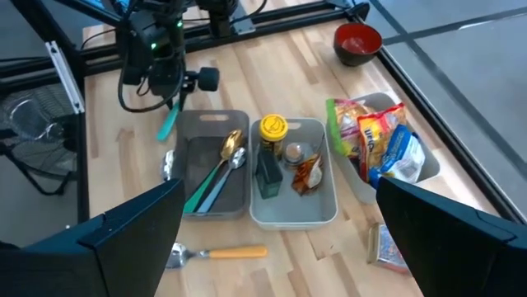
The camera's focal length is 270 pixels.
i wonder if the yellow-lidded jar at 273,123 is wider than 0.018 meters yep
The yellow-lidded jar at 273,123 or the light grey bin at 377,100: which one is farther away from the camera? Answer in a sentence. Of the two, the yellow-lidded jar at 273,123 and the light grey bin at 377,100, the farther is the light grey bin.
What is the length of the yellow-lidded jar at 273,123 at its widest or tallest, whichever is longer? Answer in a sentence. The estimate for the length of the yellow-lidded jar at 273,123 is 0.063 meters.
